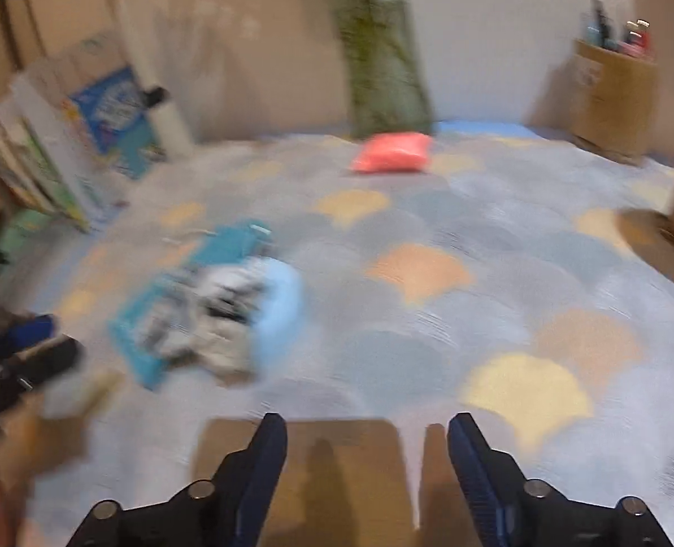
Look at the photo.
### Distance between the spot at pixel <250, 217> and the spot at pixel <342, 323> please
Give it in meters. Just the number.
0.152

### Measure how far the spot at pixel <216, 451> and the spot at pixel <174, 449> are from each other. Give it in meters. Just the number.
0.027

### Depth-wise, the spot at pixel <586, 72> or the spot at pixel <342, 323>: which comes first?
spot at pixel <342, 323>

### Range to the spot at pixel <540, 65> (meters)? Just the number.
0.290

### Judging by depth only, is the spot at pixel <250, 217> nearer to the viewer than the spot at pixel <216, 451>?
No

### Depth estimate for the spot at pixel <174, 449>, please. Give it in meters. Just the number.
0.146

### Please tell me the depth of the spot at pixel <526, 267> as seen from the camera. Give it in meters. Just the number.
0.177

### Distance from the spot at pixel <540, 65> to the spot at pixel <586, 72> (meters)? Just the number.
0.078

